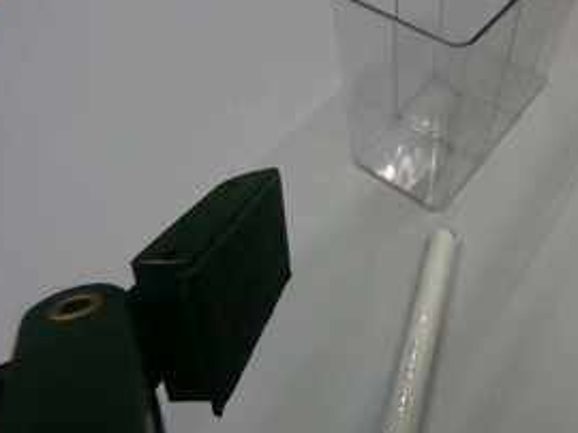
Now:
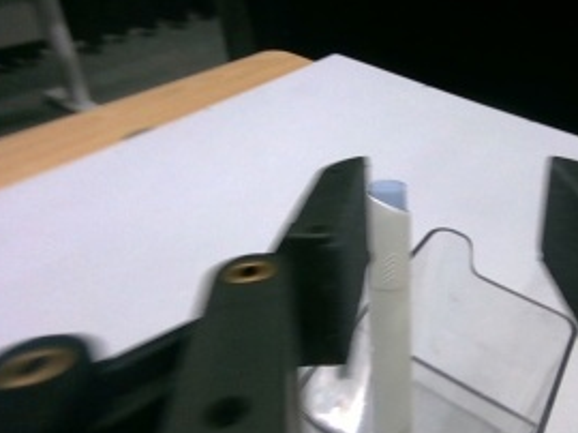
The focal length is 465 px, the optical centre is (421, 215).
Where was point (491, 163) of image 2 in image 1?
out of view
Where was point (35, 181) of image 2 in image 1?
out of view
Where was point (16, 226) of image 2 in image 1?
out of view
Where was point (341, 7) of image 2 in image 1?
out of view
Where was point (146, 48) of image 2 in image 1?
out of view
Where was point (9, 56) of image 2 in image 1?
out of view
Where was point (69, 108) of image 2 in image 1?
out of view
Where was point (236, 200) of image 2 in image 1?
out of view
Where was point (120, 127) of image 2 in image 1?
out of view
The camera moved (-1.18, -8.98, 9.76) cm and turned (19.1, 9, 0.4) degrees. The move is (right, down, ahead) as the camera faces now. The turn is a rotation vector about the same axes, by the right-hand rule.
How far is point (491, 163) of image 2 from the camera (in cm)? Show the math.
Match in image 1: out of view, so can't triangulate
Depth ≈ 42.7 cm
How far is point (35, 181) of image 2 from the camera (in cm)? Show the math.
Match in image 1: out of view, so can't triangulate
Depth ≈ 32.1 cm
